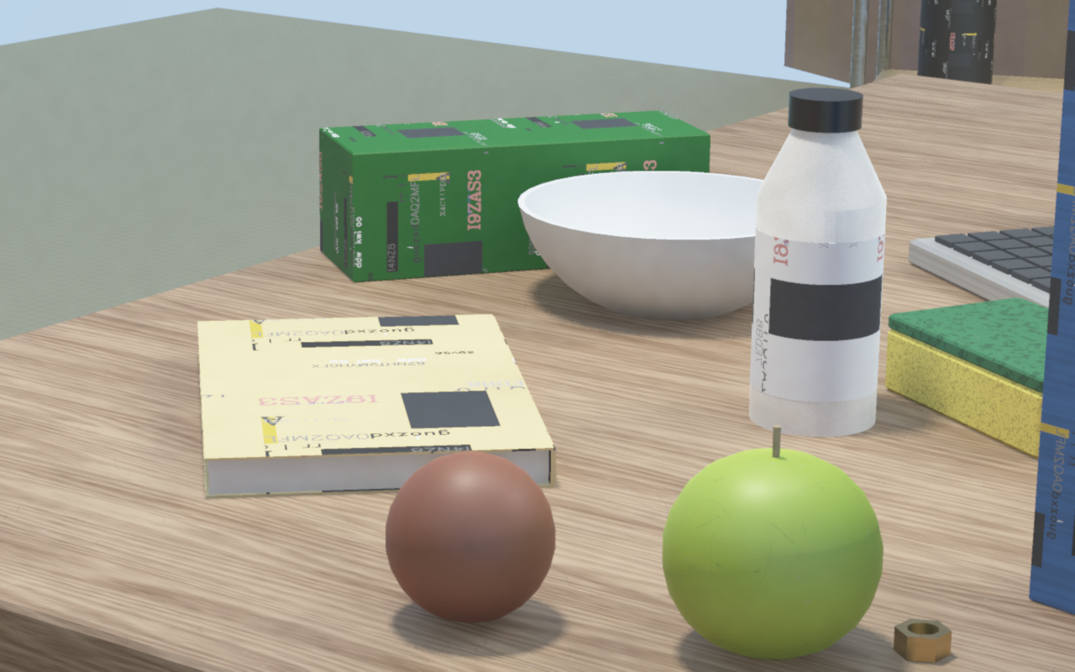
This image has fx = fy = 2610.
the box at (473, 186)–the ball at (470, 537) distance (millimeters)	489
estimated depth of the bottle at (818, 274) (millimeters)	1052
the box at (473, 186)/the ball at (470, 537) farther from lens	box
